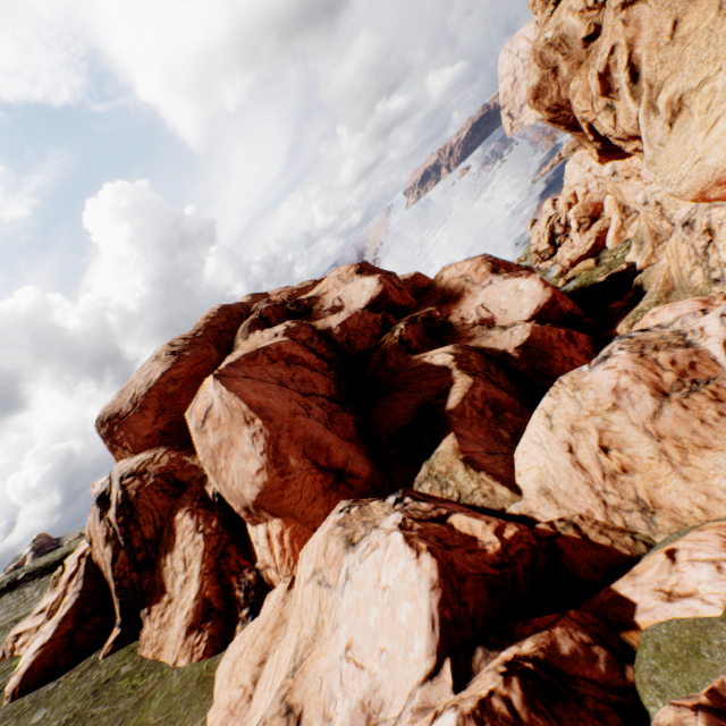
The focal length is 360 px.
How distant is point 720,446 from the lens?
34.9ft

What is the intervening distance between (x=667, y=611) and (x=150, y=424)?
3449 cm

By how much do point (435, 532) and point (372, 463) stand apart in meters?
11.6

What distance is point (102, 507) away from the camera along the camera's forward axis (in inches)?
1148

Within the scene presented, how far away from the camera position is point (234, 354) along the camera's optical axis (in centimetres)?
3269

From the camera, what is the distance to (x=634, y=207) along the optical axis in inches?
1510

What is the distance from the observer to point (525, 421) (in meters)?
24.1

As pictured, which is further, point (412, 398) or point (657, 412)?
point (412, 398)

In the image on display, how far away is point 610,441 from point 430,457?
8083 millimetres

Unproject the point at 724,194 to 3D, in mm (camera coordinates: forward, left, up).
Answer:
(17797, -17713, 8259)

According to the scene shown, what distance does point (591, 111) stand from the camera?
1003 inches

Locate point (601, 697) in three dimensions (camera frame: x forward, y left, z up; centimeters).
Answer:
(671, -442, -618)

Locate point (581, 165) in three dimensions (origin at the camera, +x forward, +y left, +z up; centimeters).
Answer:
(5134, -3089, 2800)

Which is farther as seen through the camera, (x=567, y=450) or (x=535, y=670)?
(x=567, y=450)

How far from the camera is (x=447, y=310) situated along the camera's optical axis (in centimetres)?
3569

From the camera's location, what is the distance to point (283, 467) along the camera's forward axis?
20188 mm

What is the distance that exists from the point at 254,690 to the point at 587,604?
14.4 metres

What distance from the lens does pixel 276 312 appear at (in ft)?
128

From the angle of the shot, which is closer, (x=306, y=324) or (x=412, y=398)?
(x=412, y=398)

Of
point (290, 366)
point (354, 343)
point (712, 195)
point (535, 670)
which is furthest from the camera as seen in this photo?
point (354, 343)

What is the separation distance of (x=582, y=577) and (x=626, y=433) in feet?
15.9

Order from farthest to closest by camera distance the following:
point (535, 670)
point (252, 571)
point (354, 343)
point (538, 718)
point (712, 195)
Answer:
point (354, 343) → point (252, 571) → point (712, 195) → point (535, 670) → point (538, 718)

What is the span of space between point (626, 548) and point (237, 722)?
1602 cm
